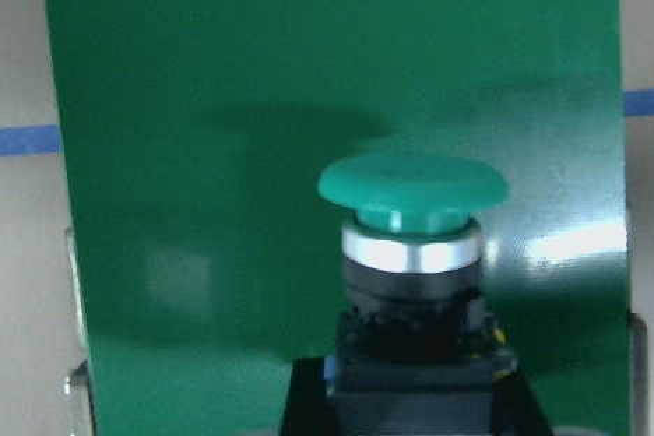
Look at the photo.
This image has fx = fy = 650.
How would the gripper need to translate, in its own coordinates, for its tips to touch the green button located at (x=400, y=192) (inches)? Left 0.2 in; up 2.1 in; back 0.9 in
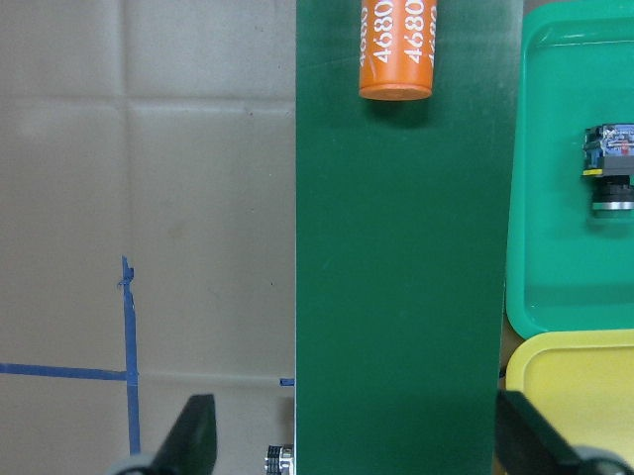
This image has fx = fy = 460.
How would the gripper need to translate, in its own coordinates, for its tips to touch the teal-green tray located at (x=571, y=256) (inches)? Right 7.8 in; up 0.8 in; forward 8.9 in
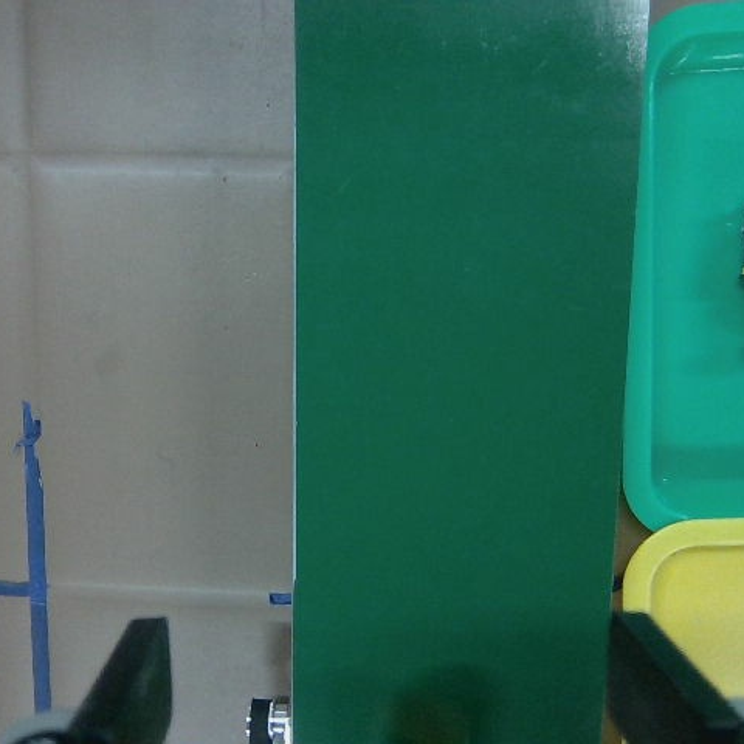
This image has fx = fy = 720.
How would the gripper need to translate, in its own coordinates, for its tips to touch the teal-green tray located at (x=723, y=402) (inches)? Right 7.8 in; up 0.8 in; forward 8.9 in
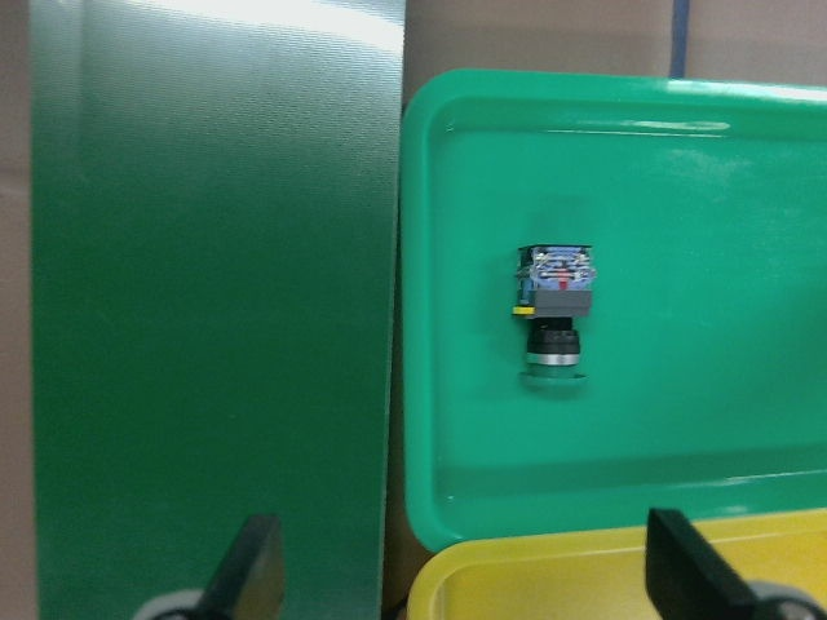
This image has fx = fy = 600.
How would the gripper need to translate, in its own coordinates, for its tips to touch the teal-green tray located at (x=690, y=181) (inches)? Right 6.0 in; up 4.6 in; forward 8.2 in
